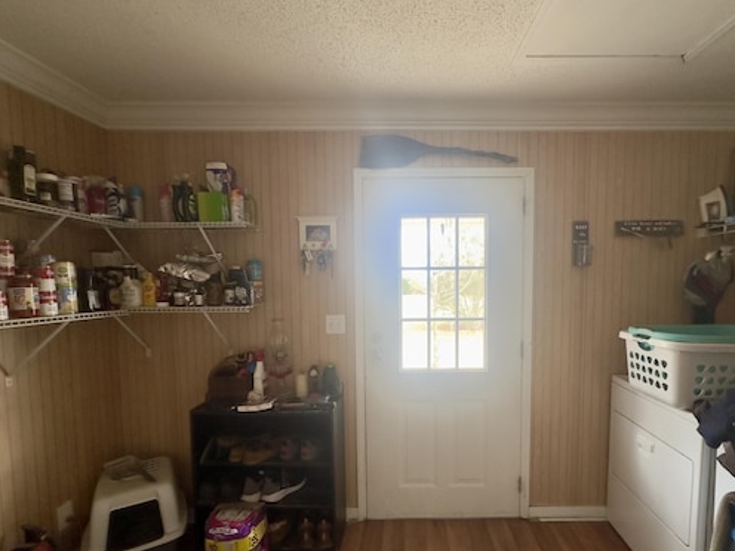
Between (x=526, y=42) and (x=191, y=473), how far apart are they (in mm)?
2605

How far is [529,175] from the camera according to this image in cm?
217

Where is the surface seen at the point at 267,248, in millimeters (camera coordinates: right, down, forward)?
(-534, -137, 2299)

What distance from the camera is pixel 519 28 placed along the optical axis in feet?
4.95

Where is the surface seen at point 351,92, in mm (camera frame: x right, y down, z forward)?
(-62, -896, 2100)

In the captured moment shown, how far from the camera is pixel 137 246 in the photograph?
7.67ft

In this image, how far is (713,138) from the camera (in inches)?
81.5

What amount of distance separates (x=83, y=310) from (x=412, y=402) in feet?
5.44

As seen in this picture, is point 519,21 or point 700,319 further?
point 700,319

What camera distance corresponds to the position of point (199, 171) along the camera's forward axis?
2353 millimetres

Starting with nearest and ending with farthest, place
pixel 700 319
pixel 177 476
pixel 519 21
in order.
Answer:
pixel 519 21 < pixel 700 319 < pixel 177 476

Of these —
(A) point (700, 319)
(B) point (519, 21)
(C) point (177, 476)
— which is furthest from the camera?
(C) point (177, 476)

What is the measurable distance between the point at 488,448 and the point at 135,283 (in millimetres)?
2039

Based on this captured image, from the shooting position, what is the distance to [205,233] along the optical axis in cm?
230

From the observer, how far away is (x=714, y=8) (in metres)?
1.34

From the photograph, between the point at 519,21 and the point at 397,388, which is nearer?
the point at 519,21

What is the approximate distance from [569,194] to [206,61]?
187cm

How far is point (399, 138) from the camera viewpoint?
7.34 ft

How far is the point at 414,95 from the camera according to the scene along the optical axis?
82.9 inches

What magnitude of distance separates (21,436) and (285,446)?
3.58 ft

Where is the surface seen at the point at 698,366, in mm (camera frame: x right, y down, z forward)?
(1355, 373, 1487)

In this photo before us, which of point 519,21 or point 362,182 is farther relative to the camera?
point 362,182

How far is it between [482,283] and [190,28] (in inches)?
67.2
